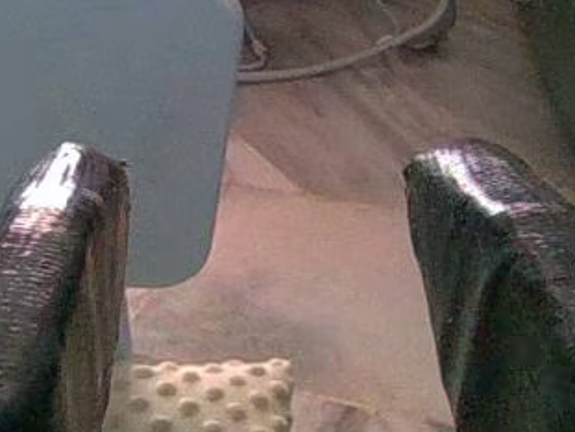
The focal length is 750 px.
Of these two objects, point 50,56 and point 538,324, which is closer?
point 538,324

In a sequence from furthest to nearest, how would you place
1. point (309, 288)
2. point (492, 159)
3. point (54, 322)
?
point (309, 288) → point (492, 159) → point (54, 322)

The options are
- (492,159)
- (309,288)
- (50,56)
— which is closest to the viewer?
(492,159)

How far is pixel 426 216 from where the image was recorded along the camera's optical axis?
0.10 m

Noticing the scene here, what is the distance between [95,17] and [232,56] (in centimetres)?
6.7

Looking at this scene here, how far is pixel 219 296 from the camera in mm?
1009

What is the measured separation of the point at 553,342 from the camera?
0.07 m

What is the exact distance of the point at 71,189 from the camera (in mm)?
81

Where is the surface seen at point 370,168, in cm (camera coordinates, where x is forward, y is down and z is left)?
(117.5, -7.5, -12.7)

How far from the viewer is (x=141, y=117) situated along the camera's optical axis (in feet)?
1.22

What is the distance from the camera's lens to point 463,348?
88 millimetres

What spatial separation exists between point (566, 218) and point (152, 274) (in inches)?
14.69

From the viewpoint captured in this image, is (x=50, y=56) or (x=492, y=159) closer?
(x=492, y=159)

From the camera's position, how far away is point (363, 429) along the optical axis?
90.5cm

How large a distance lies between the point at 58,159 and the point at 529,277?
52 mm

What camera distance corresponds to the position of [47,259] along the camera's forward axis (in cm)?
6.9

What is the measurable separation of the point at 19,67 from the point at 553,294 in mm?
338

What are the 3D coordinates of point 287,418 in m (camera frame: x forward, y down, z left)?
(0.466, 0.117, 0.001)

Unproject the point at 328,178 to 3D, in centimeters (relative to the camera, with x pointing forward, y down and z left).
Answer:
(116.0, -6.0, -6.2)

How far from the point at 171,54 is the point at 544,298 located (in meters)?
0.31

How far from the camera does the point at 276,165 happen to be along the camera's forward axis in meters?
1.18

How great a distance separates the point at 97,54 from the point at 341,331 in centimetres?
68.6
